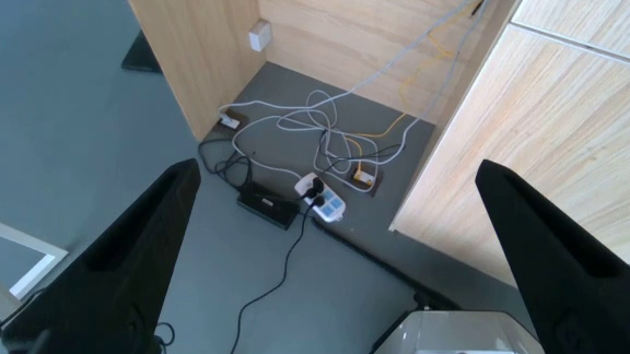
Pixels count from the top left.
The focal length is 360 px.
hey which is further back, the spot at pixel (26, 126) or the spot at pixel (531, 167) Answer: The spot at pixel (26, 126).
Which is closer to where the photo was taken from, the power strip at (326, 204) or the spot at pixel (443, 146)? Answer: The spot at pixel (443, 146).
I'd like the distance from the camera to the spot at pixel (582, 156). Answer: Roughly 22.3 inches.
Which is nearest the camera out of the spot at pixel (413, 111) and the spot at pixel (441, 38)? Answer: The spot at pixel (441, 38).
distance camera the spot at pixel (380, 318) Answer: Roughly 38.7 inches.
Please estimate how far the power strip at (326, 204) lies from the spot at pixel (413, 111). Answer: Roughly 17.8 inches.
